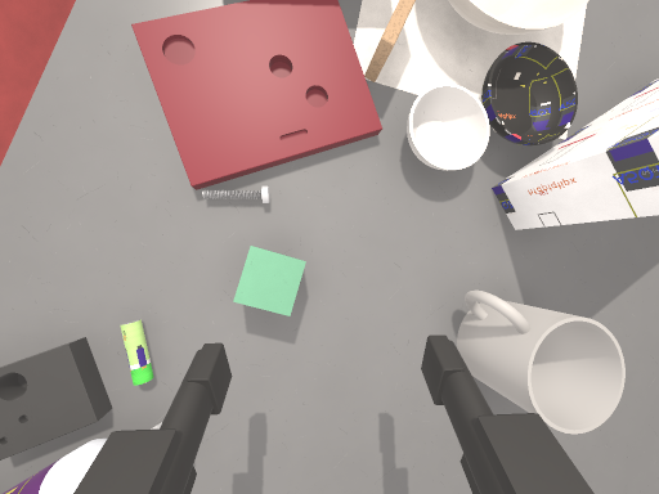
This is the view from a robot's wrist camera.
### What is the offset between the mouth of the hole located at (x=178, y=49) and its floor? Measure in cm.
0.4 cm.

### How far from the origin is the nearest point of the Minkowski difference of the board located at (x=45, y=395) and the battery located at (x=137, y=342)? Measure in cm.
2.6 cm.

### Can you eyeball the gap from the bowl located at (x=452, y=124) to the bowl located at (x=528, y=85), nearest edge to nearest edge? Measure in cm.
0.5 cm.

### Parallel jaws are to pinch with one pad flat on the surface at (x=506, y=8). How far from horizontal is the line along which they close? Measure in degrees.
87°.

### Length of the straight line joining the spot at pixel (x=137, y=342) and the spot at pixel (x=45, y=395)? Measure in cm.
6.8 cm.

